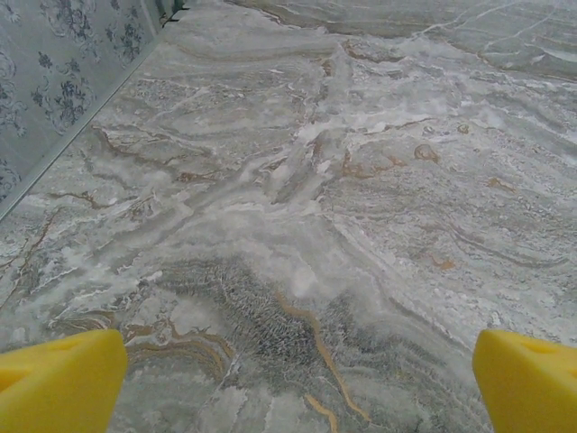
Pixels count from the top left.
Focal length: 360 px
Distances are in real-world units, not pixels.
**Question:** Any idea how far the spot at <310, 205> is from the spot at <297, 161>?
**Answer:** ~36 mm

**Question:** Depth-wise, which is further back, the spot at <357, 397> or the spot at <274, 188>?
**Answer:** the spot at <274, 188>

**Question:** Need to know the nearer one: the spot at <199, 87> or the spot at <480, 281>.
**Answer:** the spot at <480, 281>

